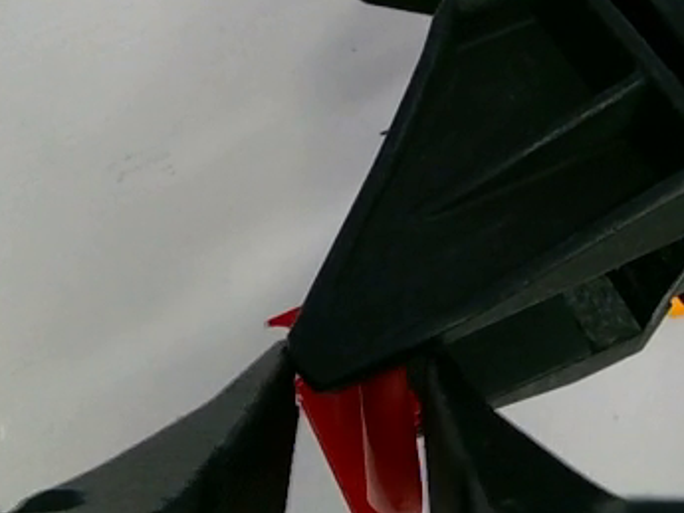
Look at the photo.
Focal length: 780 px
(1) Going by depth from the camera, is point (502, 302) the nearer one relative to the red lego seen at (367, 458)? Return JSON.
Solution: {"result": true}
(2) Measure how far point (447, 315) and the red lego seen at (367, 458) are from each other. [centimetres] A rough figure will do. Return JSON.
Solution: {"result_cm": 4}
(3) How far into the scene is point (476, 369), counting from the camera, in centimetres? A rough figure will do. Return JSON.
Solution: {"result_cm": 18}
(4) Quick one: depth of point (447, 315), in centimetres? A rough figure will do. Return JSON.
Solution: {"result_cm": 13}
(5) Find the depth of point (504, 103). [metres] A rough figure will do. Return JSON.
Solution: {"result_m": 0.15}
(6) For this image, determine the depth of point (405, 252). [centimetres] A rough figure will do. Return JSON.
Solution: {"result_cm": 14}
